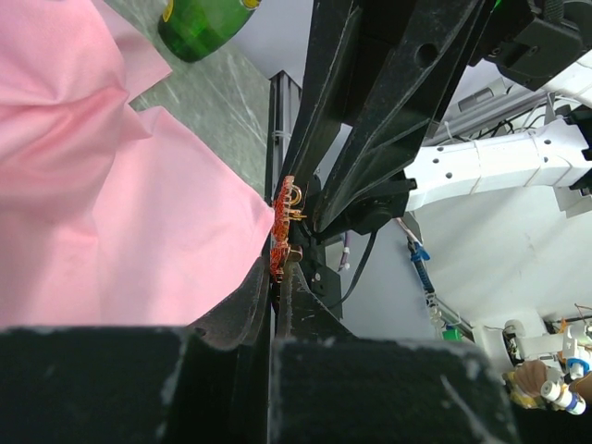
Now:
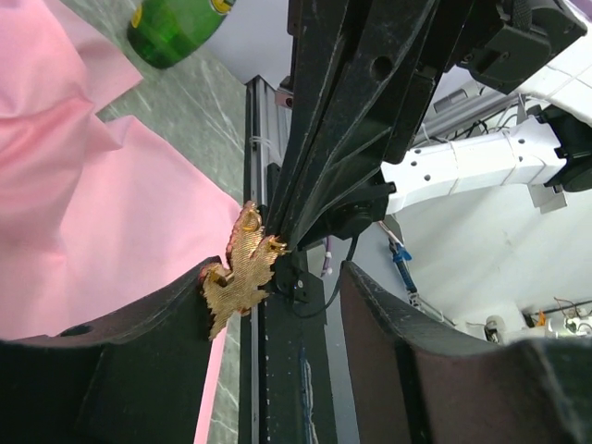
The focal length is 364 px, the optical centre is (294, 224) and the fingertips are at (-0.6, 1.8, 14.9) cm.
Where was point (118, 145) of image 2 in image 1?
[148, 134]
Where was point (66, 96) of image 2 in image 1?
[103, 85]
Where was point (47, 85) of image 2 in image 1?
[87, 74]
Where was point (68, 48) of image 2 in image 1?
[108, 39]
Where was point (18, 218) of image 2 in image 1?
[54, 200]
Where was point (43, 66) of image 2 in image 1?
[84, 56]
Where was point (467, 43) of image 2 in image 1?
[495, 36]
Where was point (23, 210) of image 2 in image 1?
[60, 192]
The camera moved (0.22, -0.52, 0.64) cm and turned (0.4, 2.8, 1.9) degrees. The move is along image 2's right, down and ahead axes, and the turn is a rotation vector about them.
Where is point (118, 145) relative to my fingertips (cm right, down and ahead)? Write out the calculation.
In image 1: (148, 134)
Lens distortion: small
Corrected for the turn = (148, 134) rotated by (-0.4, -2.8, -1.9) degrees = (124, 140)
Disparity in x = 124 - 118 = 6 px, too small to triangulate
Depth ≈ 26.5 cm
Right of the camera = (x - centre x) × depth / focal length = (118 - 294) × 26.5 / 364 = -12.8 cm
Down from the camera = (y - centre y) × depth / focal length = (145 - 224) × 26.5 / 364 = -5.8 cm
From the fingertips = (right, down, depth) - fingertips = (-12.8, -5.8, 26.5) - (-0.6, 1.8, 14.9) = (-12.2, -7.6, 11.6) cm
Would closing now pinch that exact spot? no
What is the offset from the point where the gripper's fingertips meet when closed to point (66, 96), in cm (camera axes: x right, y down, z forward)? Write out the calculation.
In image 1: (103, 85)
Lens distortion: small, but there's too little parallax to triangulate reliably
Depth ≈ 20.3 cm
Right of the camera ≈ -13.0 cm
Down from the camera ≈ -7.2 cm
From the fingertips = (right, down, depth) - fingertips = (-13.0, -7.2, 20.3) - (-0.6, 1.8, 14.9) = (-12.4, -9.0, 5.4) cm
Would closing now pinch that exact spot? no
